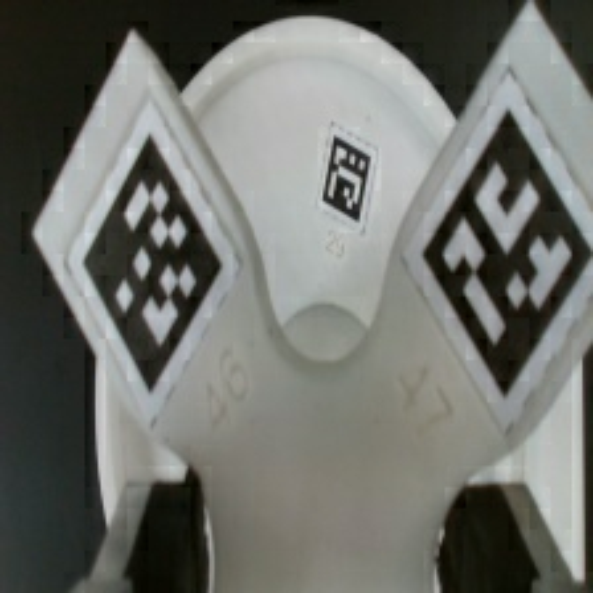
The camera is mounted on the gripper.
Which one is less deep in the scene, the spot at pixel (549, 358) or the spot at pixel (395, 221)?
(1) the spot at pixel (549, 358)
(2) the spot at pixel (395, 221)

(1) the spot at pixel (549, 358)

I need the actual distance from the spot at pixel (549, 358) to the spot at pixel (393, 133), not the on-screen one.
(1) 89 millimetres
(2) 152 millimetres

(2) 152 millimetres

Estimate, in the real 3D scene, the distance from the spot at pixel (414, 144) to the spot at pixel (242, 194).
(1) 134 millimetres
(2) 207 millimetres
(3) 57 millimetres
(4) 88 millimetres

(4) 88 millimetres

